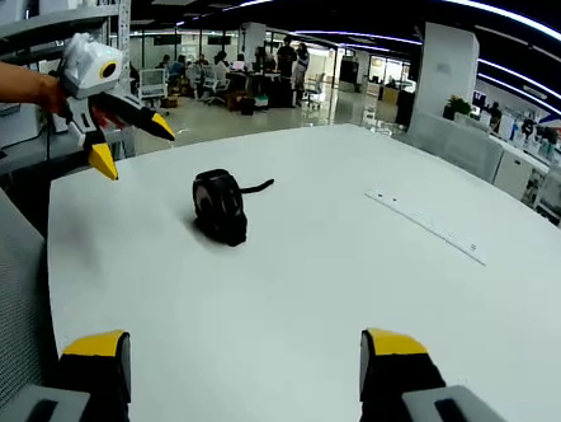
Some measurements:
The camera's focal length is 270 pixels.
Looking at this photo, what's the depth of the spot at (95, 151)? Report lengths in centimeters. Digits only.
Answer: 27.4
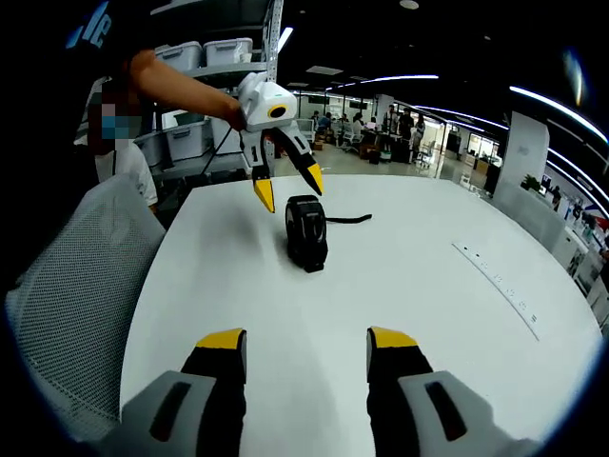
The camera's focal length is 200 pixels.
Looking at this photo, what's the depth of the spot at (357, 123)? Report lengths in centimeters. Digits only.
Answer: 452.3
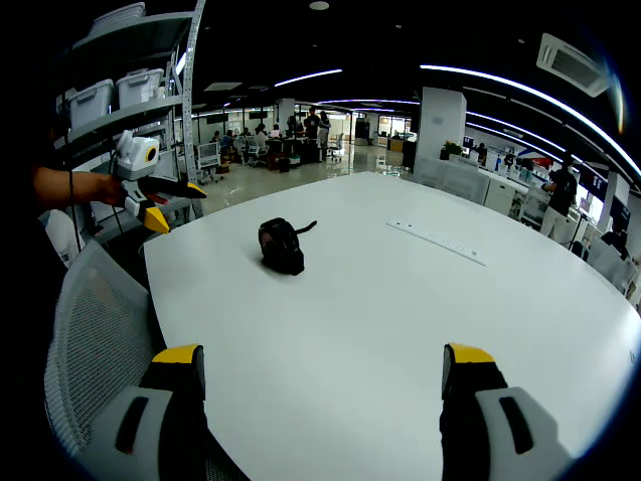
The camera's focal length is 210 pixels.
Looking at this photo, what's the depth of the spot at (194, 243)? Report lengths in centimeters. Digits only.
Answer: 47.3
